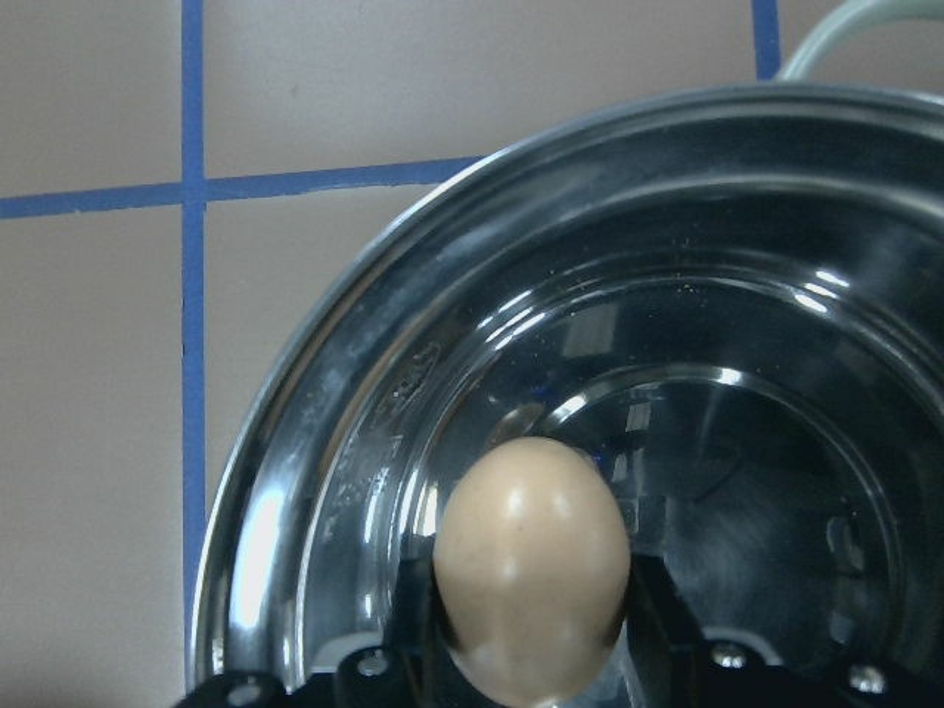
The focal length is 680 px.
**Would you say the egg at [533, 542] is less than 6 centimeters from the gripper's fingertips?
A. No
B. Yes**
B

